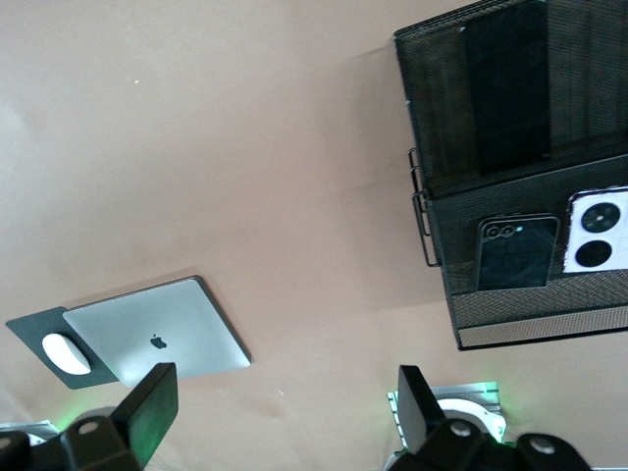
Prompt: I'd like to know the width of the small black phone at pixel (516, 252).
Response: Looks like 0.071 metres.

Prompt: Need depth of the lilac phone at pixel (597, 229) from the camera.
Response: Roughly 0.352 metres.

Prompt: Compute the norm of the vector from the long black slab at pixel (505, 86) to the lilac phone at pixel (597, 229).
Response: Just about 0.163 metres.

